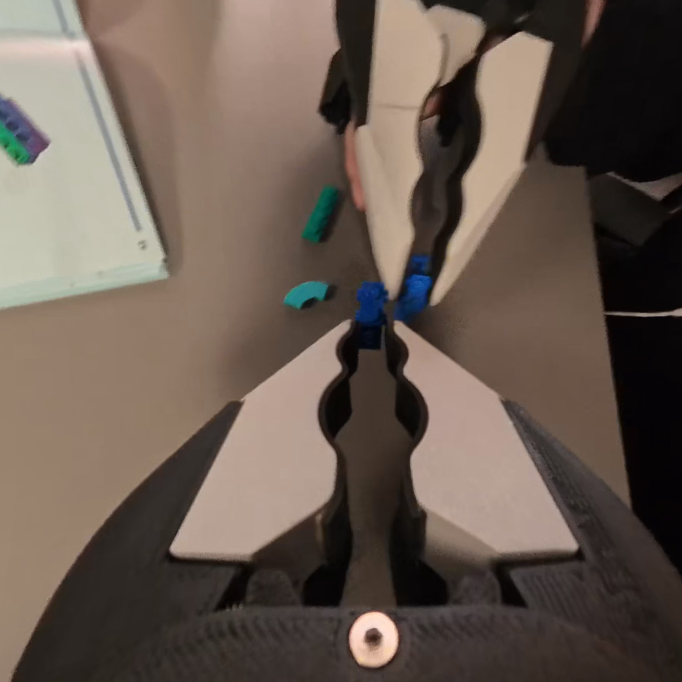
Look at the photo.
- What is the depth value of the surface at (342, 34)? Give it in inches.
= 5.6
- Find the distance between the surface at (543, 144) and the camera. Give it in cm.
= 27.3
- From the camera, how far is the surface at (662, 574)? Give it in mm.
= 55
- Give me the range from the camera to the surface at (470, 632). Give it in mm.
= 47
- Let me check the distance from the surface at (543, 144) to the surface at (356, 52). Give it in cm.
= 19.0
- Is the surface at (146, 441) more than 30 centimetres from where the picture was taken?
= no
